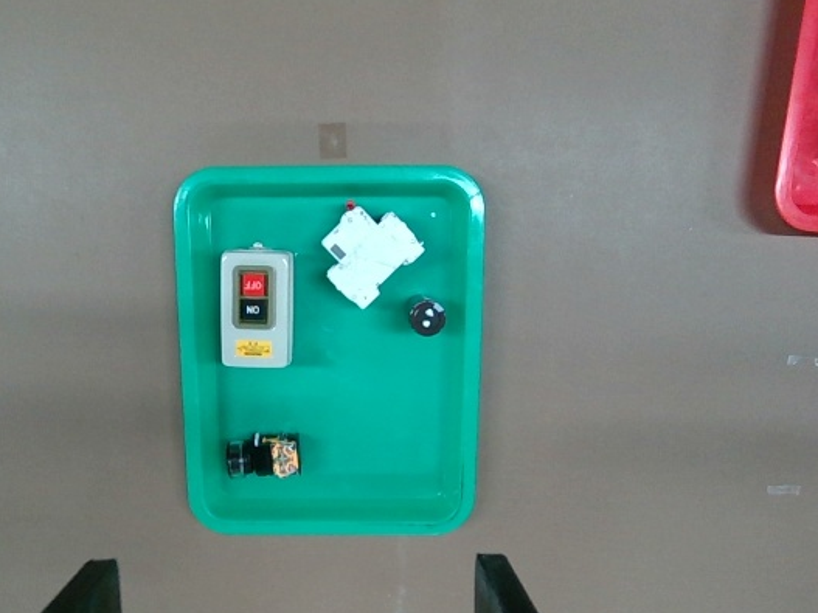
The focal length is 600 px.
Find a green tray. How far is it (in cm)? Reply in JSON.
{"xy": [197, 429], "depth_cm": 54.1}
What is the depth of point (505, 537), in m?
0.587
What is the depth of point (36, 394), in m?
0.570
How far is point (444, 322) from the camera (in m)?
0.497
